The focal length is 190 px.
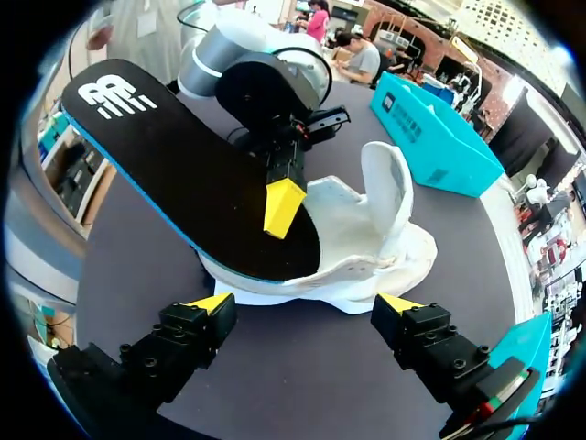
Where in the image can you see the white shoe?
(366, 248)

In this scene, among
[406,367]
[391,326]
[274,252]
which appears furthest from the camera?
[274,252]

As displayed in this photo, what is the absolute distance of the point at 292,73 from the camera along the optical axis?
0.146m

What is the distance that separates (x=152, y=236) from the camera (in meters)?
0.209

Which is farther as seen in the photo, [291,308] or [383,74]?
[383,74]

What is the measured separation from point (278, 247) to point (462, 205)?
0.490 meters

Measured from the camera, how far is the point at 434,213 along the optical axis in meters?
0.331

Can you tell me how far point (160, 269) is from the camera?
0.191 meters

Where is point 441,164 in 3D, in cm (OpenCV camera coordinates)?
(27.5, -12.3, 30.6)

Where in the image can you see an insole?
(175, 156)

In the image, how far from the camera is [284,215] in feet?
0.443

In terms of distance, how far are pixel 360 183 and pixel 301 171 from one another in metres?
0.206

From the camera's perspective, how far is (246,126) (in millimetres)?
168

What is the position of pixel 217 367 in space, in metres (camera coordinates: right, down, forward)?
(-0.097, 0.155, 0.153)

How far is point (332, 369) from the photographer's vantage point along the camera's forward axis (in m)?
0.174

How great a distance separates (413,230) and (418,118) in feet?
0.968

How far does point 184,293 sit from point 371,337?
9.15 inches

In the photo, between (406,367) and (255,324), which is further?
(255,324)

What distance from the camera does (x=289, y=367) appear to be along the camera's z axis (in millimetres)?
170
